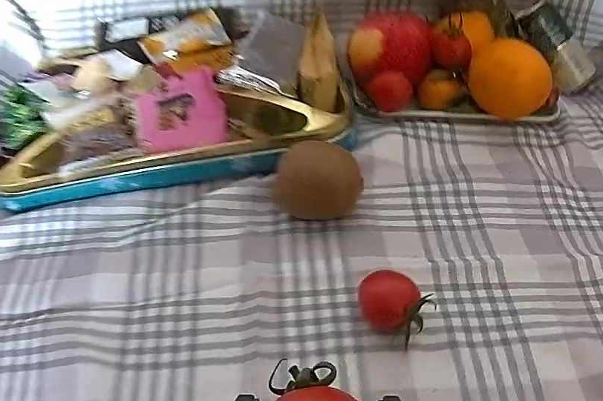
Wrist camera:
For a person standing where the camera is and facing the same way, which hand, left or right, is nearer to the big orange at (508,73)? right
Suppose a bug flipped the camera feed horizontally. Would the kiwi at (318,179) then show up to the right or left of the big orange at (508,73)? right
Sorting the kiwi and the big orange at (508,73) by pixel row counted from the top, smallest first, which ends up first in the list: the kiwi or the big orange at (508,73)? the big orange
